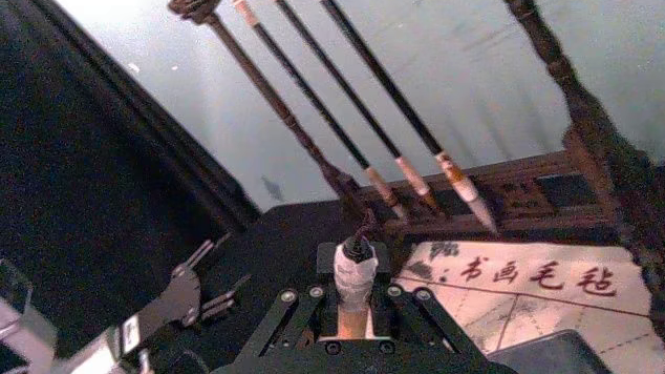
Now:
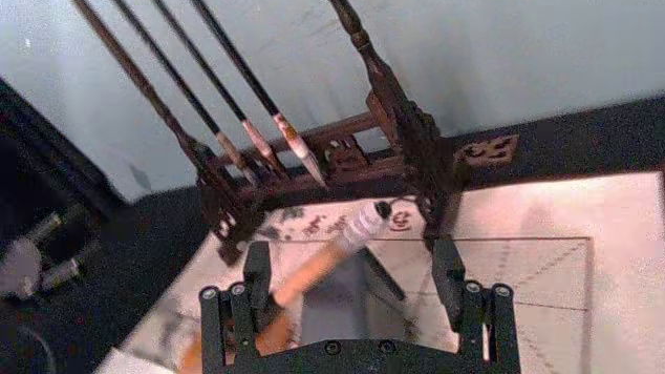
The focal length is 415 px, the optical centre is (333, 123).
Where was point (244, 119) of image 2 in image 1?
[399, 156]
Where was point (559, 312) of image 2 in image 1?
out of view
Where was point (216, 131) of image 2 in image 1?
[366, 167]
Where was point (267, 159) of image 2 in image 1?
[424, 197]
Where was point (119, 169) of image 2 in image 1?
[254, 181]
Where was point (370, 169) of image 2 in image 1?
[557, 217]
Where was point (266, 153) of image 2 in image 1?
[424, 192]
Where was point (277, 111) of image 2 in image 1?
[440, 150]
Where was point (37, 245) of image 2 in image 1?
[195, 272]
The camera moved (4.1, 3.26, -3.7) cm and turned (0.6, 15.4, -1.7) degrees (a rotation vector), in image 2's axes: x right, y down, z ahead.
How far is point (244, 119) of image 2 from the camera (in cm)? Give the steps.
Match in image 1: (399, 156)
Lens distortion: small
Corrected for the turn = (399, 156) rotated by (-0.6, -15.4, 1.7) degrees = (286, 160)
Parallax in x = 286 − 244 = 42 px
Pixels from centre = 286 − 333 = -47 px
Depth = (focal length × move right − pixels from centre × move ahead) ÷ parallax = (415 × 4.1 − (-47) × (-3.7)) ÷ 42 = (1701.5 − 173.9) ÷ 42 = 1527.6 ÷ 42 = 36.4 cm
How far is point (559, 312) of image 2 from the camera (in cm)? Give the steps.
Match in image 1: out of view, so can't triangulate
Depth ≈ 22.3 cm
